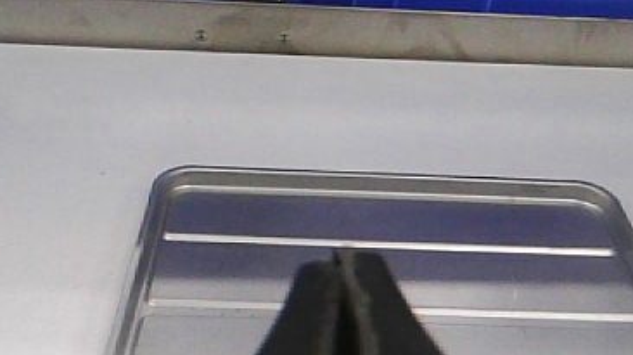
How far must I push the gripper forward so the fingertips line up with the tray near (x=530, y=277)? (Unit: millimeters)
Along the gripper's pointing direction, the tray near (x=530, y=277) lies ahead of the fingertips by 239 mm.
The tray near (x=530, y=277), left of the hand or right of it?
From the hand's current position, the tray near (x=530, y=277) is to the right.
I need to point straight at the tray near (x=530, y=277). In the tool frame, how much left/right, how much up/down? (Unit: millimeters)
The alignment correction needed for the tray near (x=530, y=277) in the gripper frame is 88 mm right and 147 mm down.
